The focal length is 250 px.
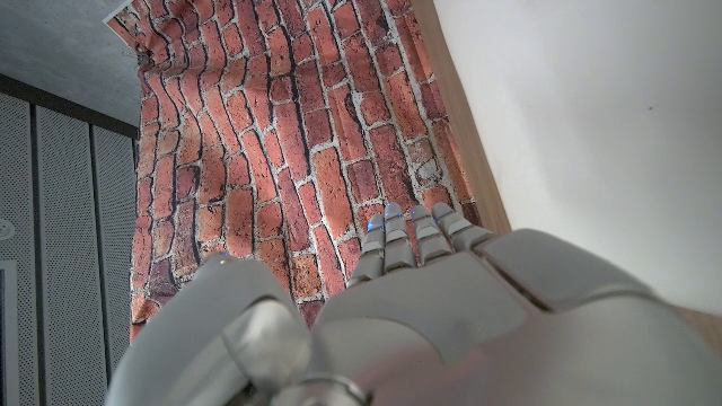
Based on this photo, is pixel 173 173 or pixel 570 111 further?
pixel 173 173

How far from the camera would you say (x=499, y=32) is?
241 millimetres

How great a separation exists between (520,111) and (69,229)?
5.495 ft

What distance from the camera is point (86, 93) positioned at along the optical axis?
1.221 meters

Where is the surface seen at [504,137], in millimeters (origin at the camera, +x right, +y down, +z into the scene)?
(169, -76, 284)

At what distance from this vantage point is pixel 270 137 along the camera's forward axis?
0.643 meters

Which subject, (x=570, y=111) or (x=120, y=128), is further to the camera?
(x=120, y=128)

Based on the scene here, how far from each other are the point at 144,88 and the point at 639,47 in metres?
1.164

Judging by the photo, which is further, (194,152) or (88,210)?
(88,210)

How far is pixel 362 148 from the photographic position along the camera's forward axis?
0.574m

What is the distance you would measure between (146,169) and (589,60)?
96.5 cm

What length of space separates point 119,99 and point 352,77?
138.9cm

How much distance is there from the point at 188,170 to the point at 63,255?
0.908 meters

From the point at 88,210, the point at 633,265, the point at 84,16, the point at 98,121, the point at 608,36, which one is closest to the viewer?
the point at 608,36

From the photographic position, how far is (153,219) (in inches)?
26.53

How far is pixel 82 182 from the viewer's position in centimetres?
119.0

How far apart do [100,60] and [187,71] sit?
27.24 inches

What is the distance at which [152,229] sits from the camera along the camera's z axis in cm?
66.4

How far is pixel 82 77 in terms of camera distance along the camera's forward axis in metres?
1.155

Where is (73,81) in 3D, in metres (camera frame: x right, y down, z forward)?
(-1.300, -0.543, 1.160)

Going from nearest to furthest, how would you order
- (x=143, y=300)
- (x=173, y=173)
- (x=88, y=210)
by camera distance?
(x=143, y=300) → (x=173, y=173) → (x=88, y=210)

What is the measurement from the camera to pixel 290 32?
758 millimetres

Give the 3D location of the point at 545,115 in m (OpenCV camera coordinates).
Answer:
(0.157, -0.071, 0.207)
